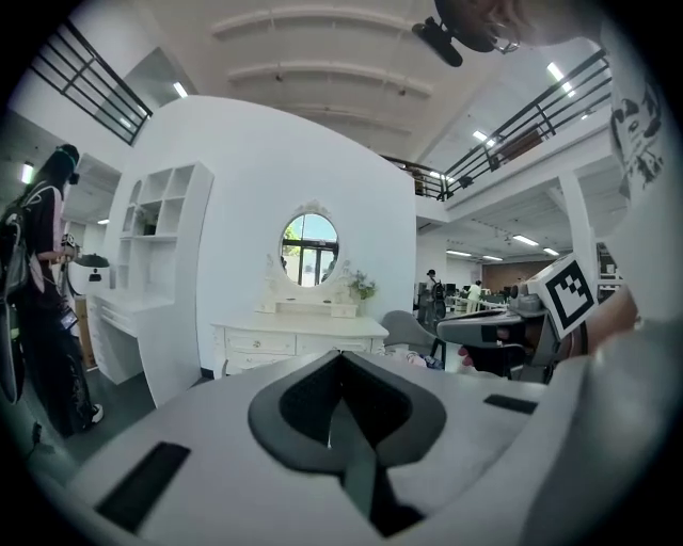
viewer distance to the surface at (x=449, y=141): 360.8 centimetres
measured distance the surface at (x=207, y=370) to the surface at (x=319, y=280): 135.7 centimetres
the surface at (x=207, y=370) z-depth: 110.5 centimetres
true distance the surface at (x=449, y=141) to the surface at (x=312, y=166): 550.2 centimetres
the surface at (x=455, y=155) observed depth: 398.5 centimetres
